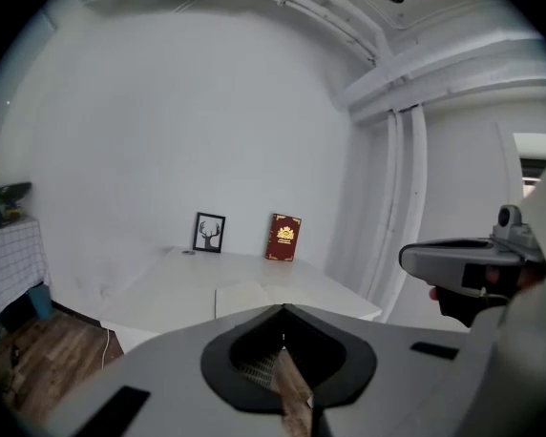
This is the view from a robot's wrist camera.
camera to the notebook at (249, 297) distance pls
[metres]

0.370 m

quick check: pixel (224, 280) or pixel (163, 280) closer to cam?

pixel (163, 280)

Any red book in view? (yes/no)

yes

